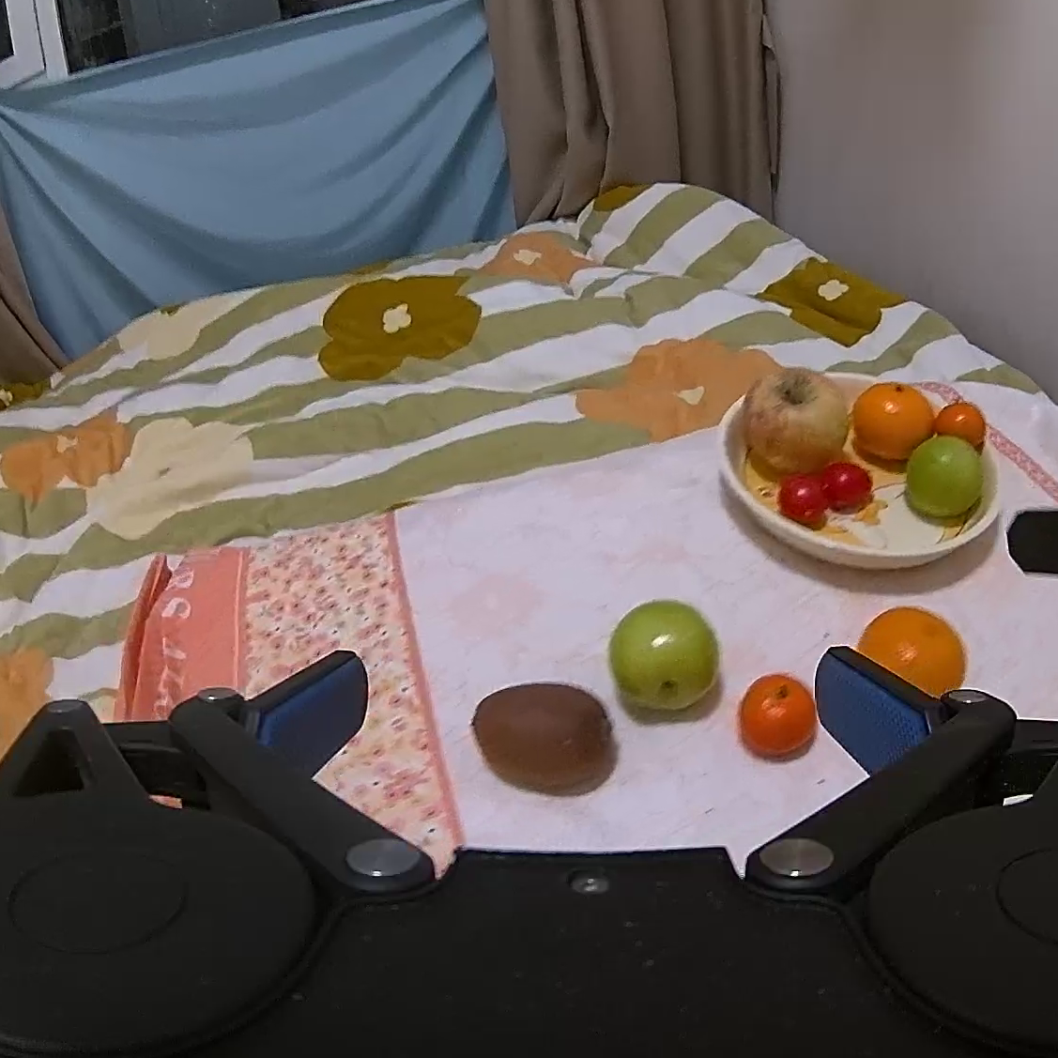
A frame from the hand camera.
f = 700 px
The picture puts the green fruit near (943, 474) at a depth of 402 millimeters.
For the apple near (662, 648), the width is 51 millimeters.
The distance between the lens and the apple near (662, 648) is 319 millimeters.
